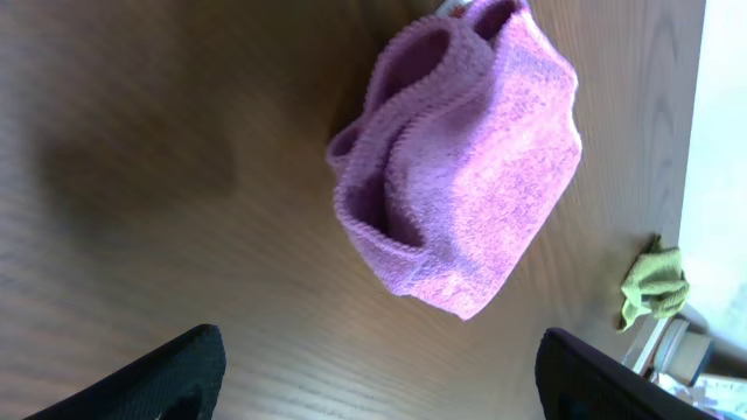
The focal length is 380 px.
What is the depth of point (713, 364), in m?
1.246
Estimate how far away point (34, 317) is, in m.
0.111
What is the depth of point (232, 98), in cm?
12.5
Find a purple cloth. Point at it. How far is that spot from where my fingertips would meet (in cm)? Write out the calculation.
Where the fingertips would meet: pixel (372, 344), depth ≈ 9.5 cm
Purple cloth: pixel (455, 156), depth ≈ 16.2 cm
Ahead = object depth - fingertip depth = 16.2 - 9.5 = 6.7 cm
Right of the fingertips ≈ 3.5 cm
Down from the fingertips ≈ -5.7 cm
Distance = √(ahead² + right² + down²) = √(6.7² + 3.5² + (-5.7)²) = 9.5 cm
